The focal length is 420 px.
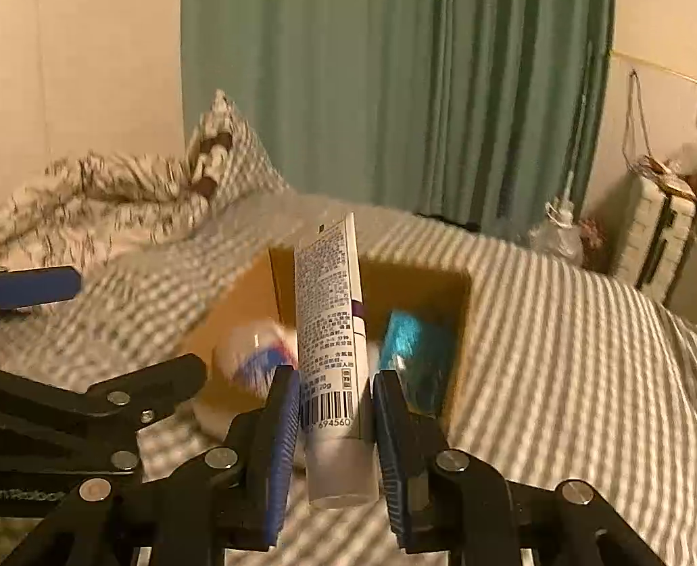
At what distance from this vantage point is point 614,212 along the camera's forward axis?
1.794 metres

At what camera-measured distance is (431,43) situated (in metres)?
1.923

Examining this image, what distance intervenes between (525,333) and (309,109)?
1070 mm

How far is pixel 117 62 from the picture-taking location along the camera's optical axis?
0.633 metres

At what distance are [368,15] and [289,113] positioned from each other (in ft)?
1.903

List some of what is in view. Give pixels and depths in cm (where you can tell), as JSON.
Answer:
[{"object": "white tube", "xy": [334, 353], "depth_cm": 12.7}, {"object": "cardboard box", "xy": [462, 305]}]

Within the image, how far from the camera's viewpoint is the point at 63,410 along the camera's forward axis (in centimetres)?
9.0

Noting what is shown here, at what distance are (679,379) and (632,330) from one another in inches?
3.85

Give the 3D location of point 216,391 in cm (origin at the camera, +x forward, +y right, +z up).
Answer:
(30.0, -10.0, -8.3)

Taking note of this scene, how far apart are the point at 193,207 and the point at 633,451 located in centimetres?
64.4

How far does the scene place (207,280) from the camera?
54.3 cm

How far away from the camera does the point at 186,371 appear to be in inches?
5.38

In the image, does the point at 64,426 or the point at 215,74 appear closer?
the point at 64,426

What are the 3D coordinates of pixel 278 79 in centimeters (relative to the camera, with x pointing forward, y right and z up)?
(110.1, -20.0, 59.2)

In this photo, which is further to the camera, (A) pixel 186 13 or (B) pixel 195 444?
(A) pixel 186 13

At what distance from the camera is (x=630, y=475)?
29.5 cm

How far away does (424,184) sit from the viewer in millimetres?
2332

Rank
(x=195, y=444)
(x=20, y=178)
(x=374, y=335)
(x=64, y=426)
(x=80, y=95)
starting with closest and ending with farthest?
(x=64, y=426) → (x=195, y=444) → (x=374, y=335) → (x=20, y=178) → (x=80, y=95)
